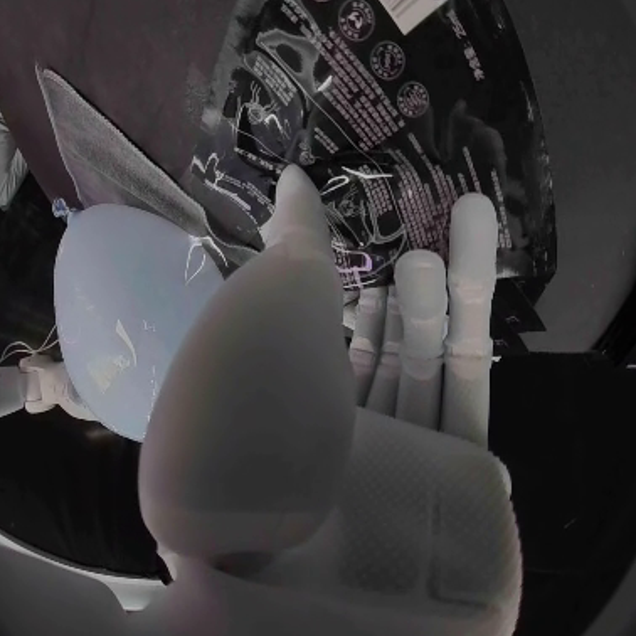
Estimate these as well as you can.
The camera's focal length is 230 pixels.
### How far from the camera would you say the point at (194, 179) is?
~13.1 cm

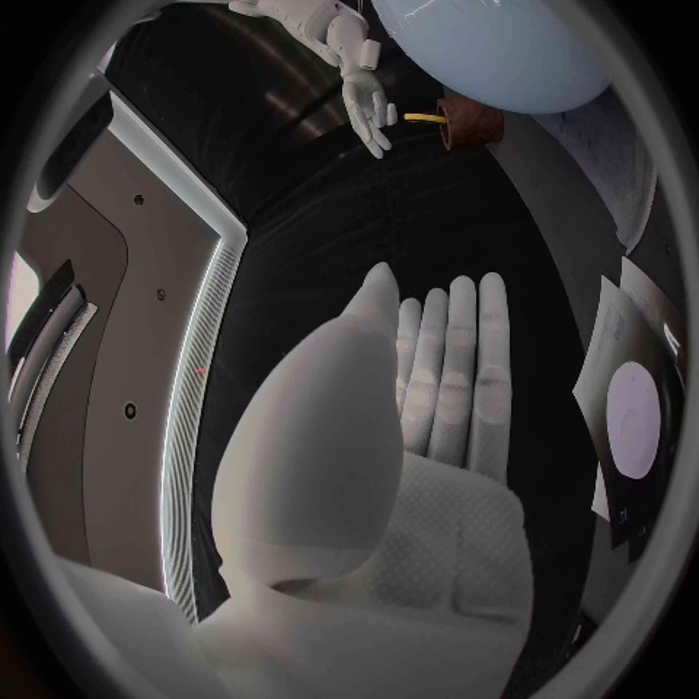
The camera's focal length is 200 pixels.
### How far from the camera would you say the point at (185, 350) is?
~100.7 cm

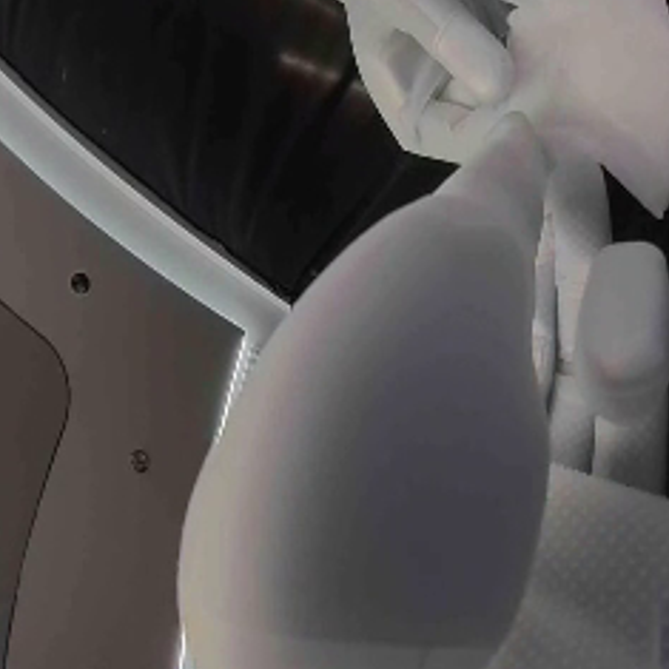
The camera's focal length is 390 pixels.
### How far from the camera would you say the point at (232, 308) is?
~163.1 cm

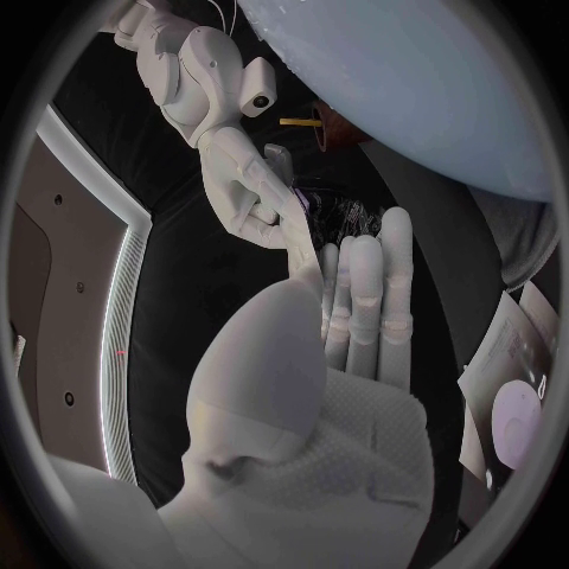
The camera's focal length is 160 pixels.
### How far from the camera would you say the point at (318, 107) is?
~22.2 cm

